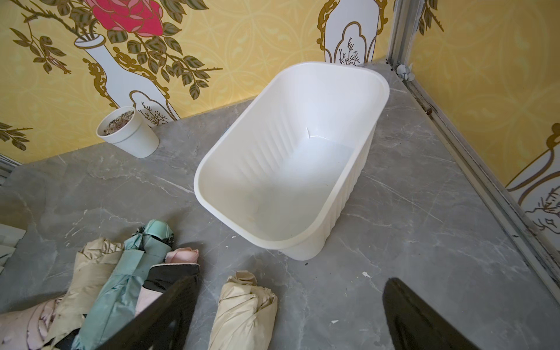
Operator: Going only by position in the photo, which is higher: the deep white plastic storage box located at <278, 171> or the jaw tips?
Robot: The deep white plastic storage box located at <278, 171>
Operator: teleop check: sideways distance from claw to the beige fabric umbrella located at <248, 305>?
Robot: 4.4 cm to the left
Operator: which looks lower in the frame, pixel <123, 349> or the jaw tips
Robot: Pixel <123, 349>
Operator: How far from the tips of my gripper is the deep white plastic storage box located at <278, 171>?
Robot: Around 28.2 cm
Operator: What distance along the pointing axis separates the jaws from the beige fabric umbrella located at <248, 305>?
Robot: Around 7.9 cm
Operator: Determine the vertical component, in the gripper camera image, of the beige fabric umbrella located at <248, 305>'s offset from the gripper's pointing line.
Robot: 14.0 cm down
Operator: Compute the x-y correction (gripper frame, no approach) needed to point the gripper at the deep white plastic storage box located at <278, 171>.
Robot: 1.3 cm to the left, 7.2 cm down
